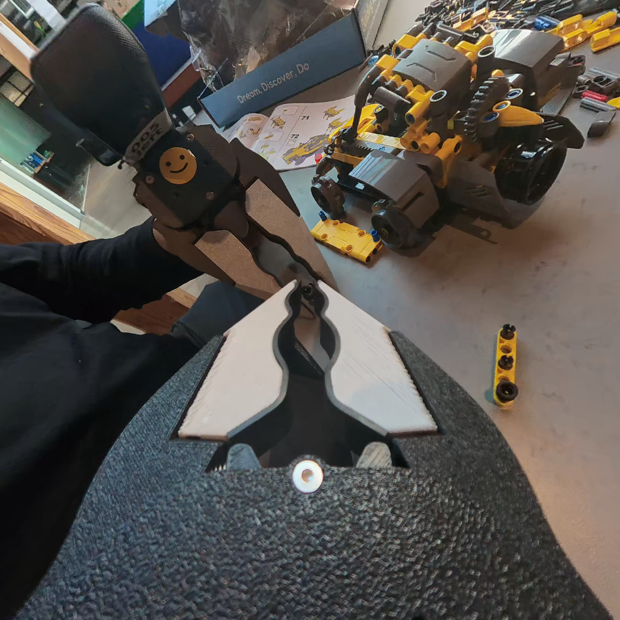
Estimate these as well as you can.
(1) How far apart are the booklet at pixel 295,130 and the pin at pixel 307,290 in real space, point to point (centimetres)? Tell me briefly.
Solution: Straight line: 32.1 cm.
(2) What's the camera's distance to the booklet at pixel 295,130 (centimetres)? Tell me briefly.
Solution: The camera is 36.3 cm from the booklet at pixel 295,130.
(3) Is the separation between the pin at pixel 307,290 and the camera under 8.5 cm? Reply YES or NO.
Solution: NO.
(4) Is the spot at pixel 439,532 at less than 9 cm from the camera? Reply YES or NO.
Solution: YES.
(5) Am I right that the spot at pixel 38,146 is closer to the camera than the spot at pixel 180,108, or not? Reply YES or NO.
Solution: NO.
(6) Tell me how far into the scene the spot at pixel 346,84 sits, measured from the camera. Use centimetres. Tell me briefly.
Solution: Estimated at 37.0 cm.
